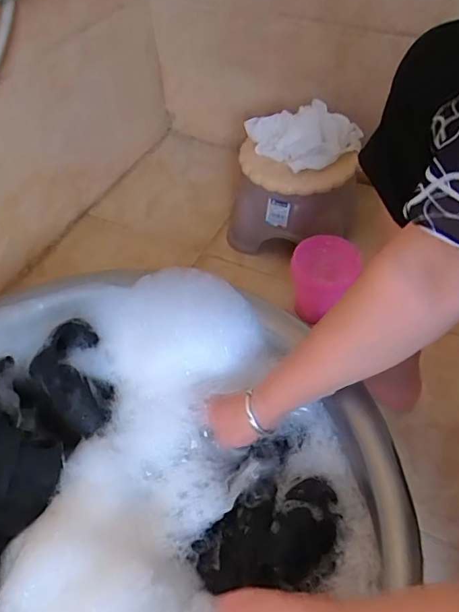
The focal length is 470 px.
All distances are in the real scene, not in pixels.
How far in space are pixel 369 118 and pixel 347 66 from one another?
0.102 meters

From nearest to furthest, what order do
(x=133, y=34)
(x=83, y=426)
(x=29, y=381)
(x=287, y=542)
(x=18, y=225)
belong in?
(x=287, y=542), (x=83, y=426), (x=29, y=381), (x=18, y=225), (x=133, y=34)

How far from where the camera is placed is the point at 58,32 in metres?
0.772

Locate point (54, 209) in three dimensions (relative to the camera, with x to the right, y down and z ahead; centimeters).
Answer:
(-31.2, -17.0, 87.3)

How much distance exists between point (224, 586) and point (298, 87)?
0.813m

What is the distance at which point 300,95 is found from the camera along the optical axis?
904 millimetres

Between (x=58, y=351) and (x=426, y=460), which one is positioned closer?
(x=58, y=351)

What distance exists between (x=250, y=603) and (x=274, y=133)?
64.7 cm

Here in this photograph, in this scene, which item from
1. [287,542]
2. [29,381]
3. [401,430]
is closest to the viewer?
[287,542]

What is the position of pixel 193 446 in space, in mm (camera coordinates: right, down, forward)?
(-35, 139, 462)

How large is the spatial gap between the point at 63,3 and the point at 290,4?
0.355 m

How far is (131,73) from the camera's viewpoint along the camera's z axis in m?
0.970

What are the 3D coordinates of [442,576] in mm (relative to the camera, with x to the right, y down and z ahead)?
(227, 289, 482)

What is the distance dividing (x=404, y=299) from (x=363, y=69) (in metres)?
0.590

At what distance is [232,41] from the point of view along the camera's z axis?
0.947 metres

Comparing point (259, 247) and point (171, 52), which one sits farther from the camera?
point (171, 52)

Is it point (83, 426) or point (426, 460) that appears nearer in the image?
point (83, 426)

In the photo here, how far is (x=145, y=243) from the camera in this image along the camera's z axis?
0.852 meters

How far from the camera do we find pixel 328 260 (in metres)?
0.715

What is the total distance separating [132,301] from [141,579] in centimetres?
28.9

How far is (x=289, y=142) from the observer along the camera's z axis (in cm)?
74.5

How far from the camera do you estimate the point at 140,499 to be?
0.431 metres

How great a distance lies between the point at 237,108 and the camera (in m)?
1.061
